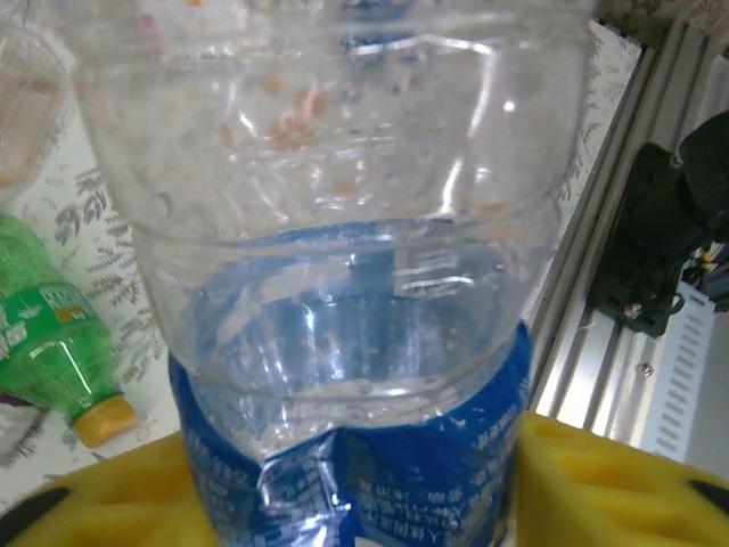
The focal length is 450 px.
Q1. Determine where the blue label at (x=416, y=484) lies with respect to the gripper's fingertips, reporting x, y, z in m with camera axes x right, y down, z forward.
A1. [0.003, -0.014, -0.051]

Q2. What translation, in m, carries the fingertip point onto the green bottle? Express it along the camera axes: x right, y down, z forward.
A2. [-0.178, 0.008, 0.155]

